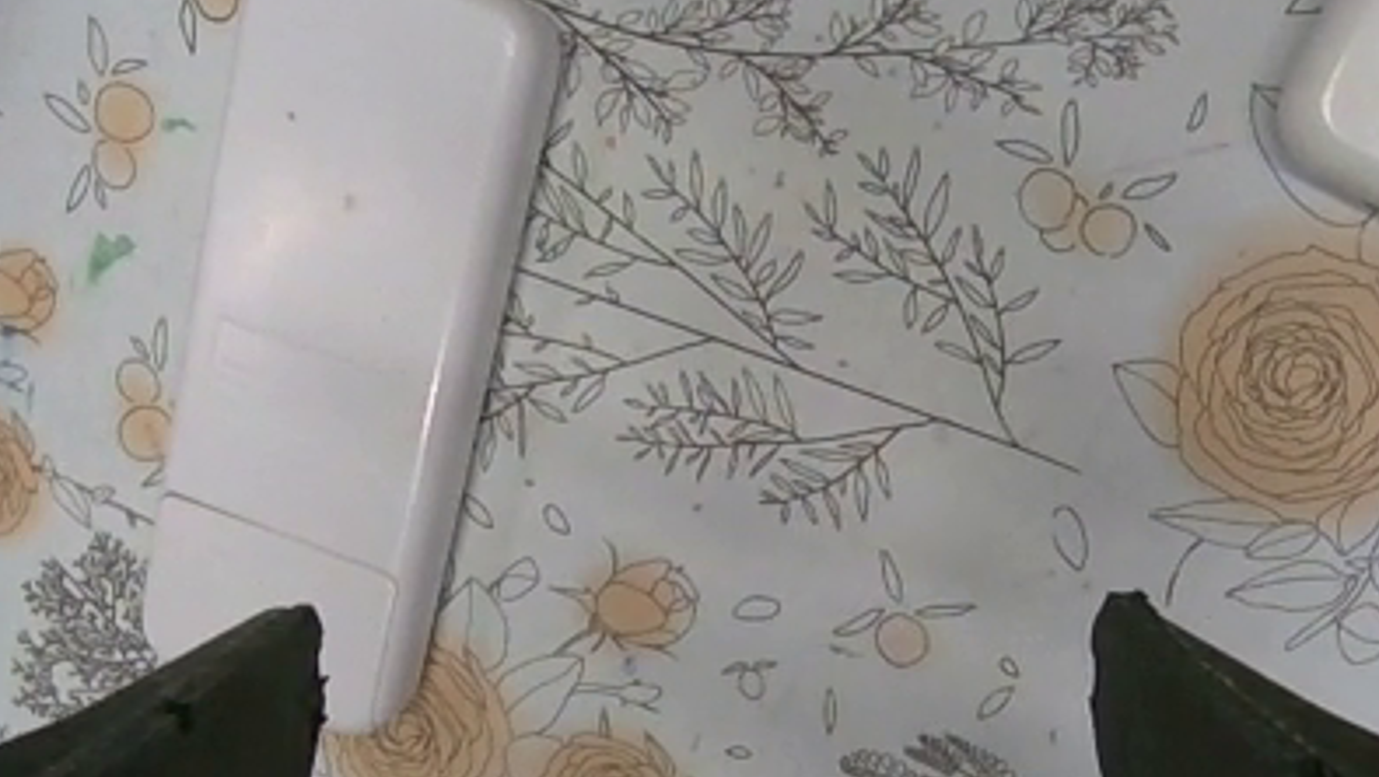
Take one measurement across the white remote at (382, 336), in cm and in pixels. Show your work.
True size ~ 5.4 cm
Edge pixels: (198, 294), (491, 361)
Apparent size = sqrt((491 - 198)**2 + (361 - 294)**2) = 301 px
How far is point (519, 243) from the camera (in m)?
0.23
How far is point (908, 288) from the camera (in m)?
0.22
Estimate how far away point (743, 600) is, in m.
0.24
